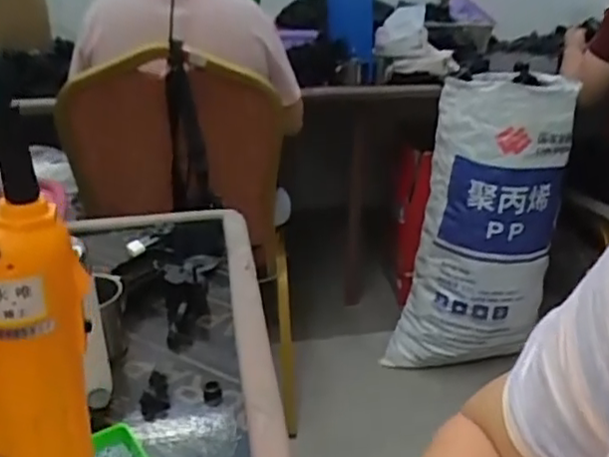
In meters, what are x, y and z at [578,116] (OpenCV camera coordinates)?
(0.704, -0.288, 1.663)

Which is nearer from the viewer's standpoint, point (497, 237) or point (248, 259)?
point (248, 259)

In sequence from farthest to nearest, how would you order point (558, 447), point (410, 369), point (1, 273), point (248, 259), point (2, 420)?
point (410, 369) → point (248, 259) → point (558, 447) → point (2, 420) → point (1, 273)

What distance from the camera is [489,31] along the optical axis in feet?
8.76

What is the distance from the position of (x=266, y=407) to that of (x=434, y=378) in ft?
4.88

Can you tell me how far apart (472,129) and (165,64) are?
0.85 m

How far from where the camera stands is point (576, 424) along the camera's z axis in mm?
278

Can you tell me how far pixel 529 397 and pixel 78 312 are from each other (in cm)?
21.3

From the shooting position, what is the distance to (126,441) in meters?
0.49

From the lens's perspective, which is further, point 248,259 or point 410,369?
point 410,369

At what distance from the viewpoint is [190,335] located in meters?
0.67

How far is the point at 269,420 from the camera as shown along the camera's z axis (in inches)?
21.43

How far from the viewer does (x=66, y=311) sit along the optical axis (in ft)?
0.80

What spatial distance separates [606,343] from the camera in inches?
10.41

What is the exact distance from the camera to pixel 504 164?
163.2 centimetres

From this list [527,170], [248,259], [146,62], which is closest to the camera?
[248,259]

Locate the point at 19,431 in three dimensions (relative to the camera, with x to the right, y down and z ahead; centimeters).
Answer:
(-10.7, 7.7, 25.4)

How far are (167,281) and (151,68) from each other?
0.60 meters

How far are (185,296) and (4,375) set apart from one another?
18.26 inches

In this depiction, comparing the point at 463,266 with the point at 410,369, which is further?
the point at 410,369

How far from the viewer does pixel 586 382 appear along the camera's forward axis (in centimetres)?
27.6

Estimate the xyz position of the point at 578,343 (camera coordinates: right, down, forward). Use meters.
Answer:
(0.121, 0.051, 0.286)

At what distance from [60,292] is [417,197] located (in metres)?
2.15
